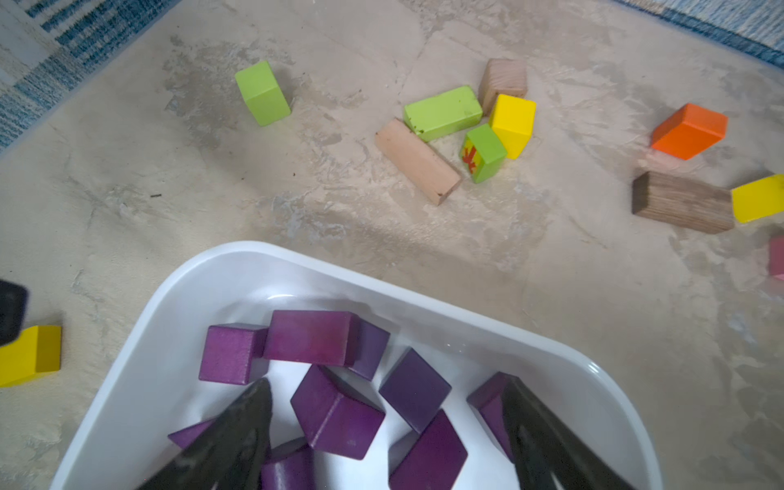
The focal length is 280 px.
After mirroring the image left-to-right, which would appear higher, the purple block @ (235, 341) or the purple cube @ (339, 417)?
[A] the purple cube
[B] the purple block
Answer:
B
If the photo is trimmed a little at a time from the top, which of the purple block @ (235, 341) or the purple cube @ (339, 417) gets cut off first?
[A] the purple cube
[B] the purple block
Answer:
B
To push the purple block @ (235, 341) off the nearer of the photo's left and right edges, which side of it do I poke, right or left?
[A] right
[B] left
Answer:
A
